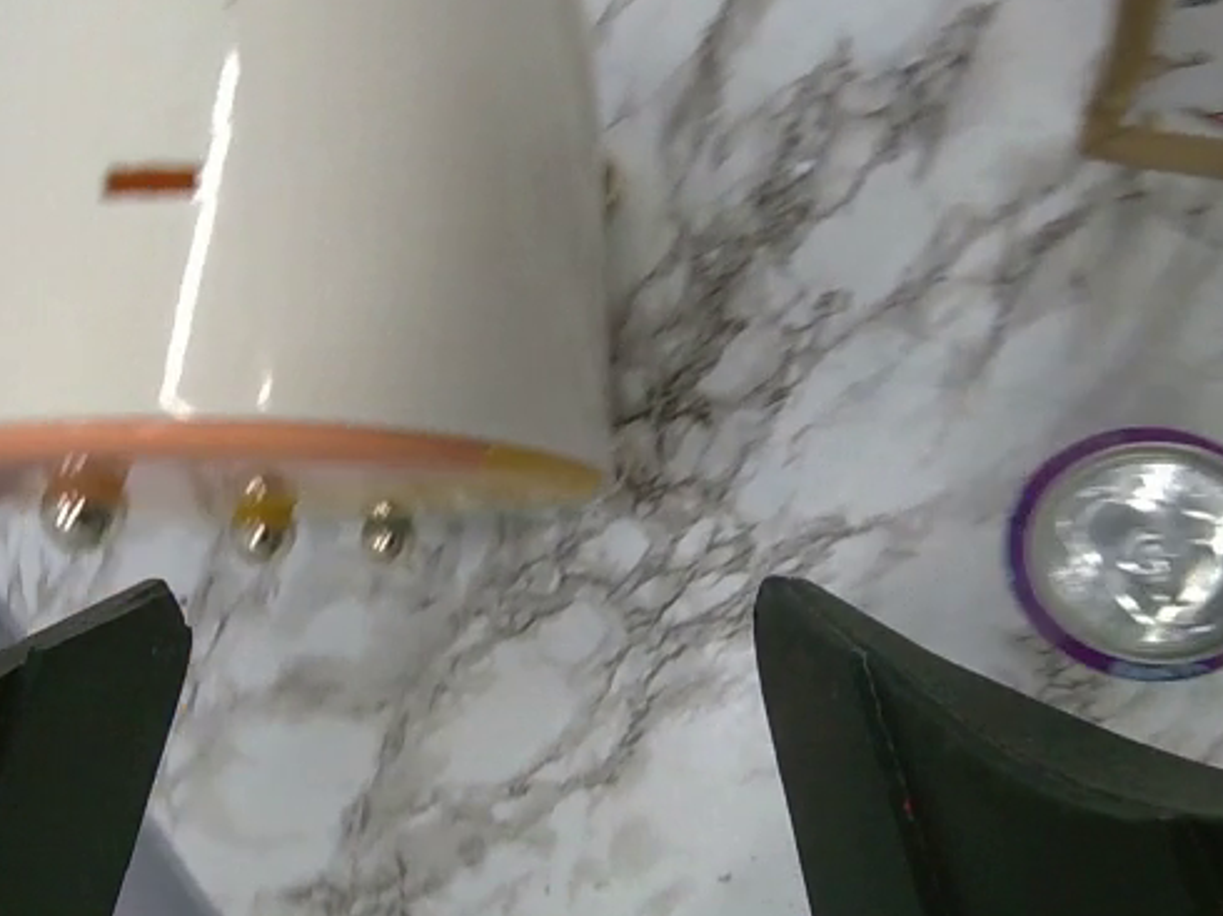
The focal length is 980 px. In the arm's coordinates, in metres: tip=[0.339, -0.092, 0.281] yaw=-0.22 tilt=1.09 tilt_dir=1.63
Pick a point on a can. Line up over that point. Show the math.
Can: pixel (1151, 545)
Where the gripper would land: (807, 609)
Offset right in the picture ≈ 0.106 m
Offset up in the picture ≈ 0.013 m
Picture right, in the arm's axes = (cos(yaw), sin(yaw)) = (cos(-0.22), sin(-0.22)) = (0.976, -0.218)
Picture up, in the arm's axes = (-sin(yaw), cos(yaw)) = (0.218, 0.976)
Move = offset right * picture right + offset up * picture up = 0.106 * (0.976, -0.218) + 0.013 * (0.218, 0.976) = (0.106, -0.010) m
Goal = tip + move = (0.339, -0.092) + (0.106, -0.010) = (0.445, -0.102) m
Distance to move = sqrt(0.106^2 + (-0.010)^2) = 0.106 m
Lined up before the move (within 0.02 m)? 0.106 >= 0.02, so no
